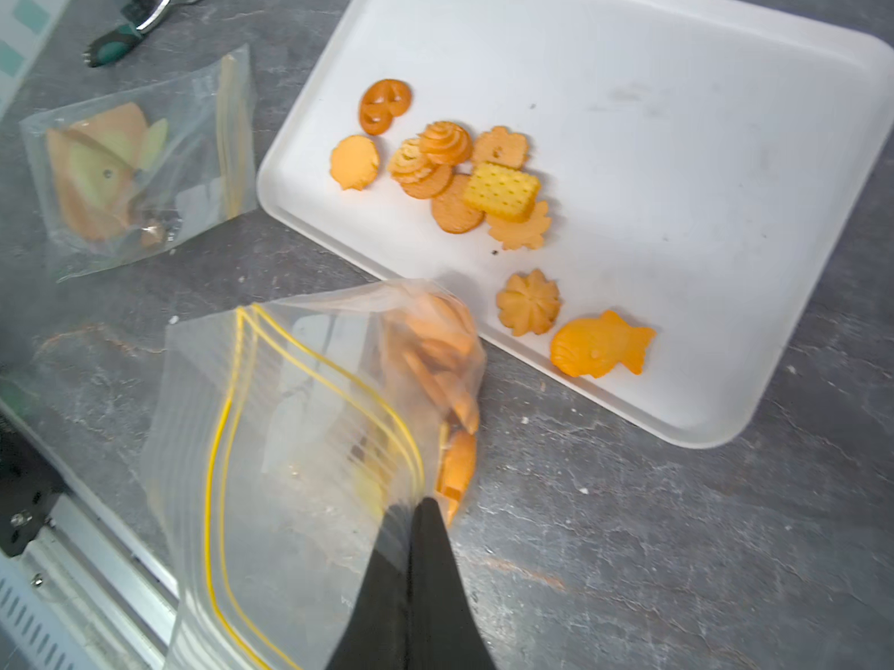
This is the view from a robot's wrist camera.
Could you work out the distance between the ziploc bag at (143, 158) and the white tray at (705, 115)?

47.5 centimetres

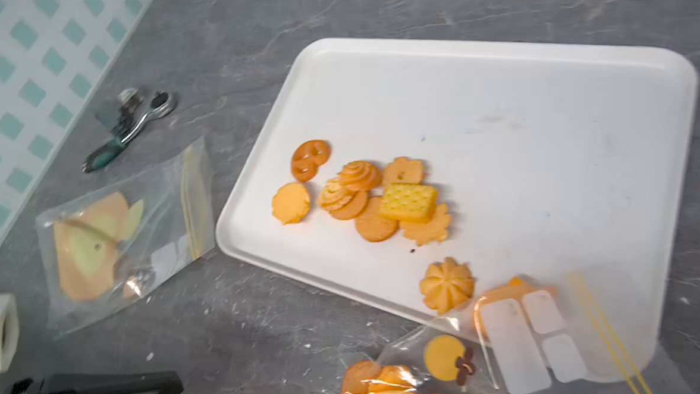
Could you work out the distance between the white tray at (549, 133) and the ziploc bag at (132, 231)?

45.5 centimetres

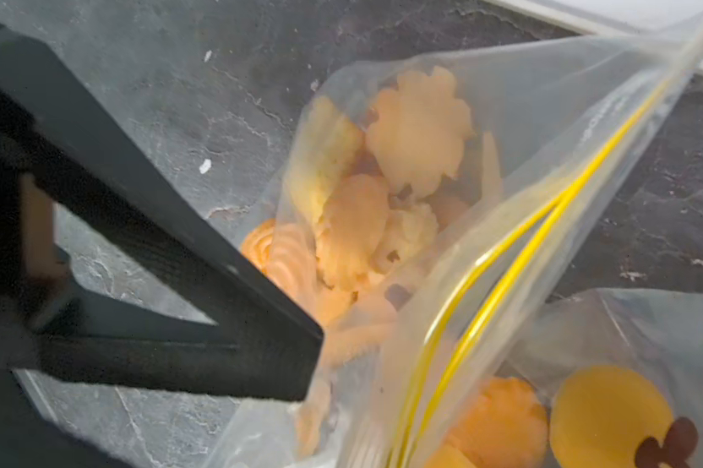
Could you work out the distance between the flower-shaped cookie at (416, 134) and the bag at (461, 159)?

2.1 centimetres

